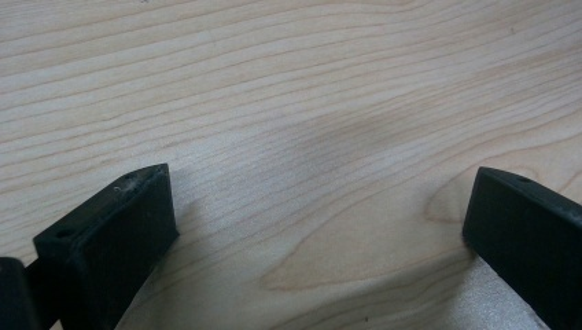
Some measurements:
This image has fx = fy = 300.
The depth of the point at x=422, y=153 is 108 millimeters.
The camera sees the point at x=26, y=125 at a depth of 113 millimeters.
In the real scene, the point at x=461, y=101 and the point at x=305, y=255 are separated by 87 millimeters, point to point.
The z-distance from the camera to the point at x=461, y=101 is 118 millimeters.
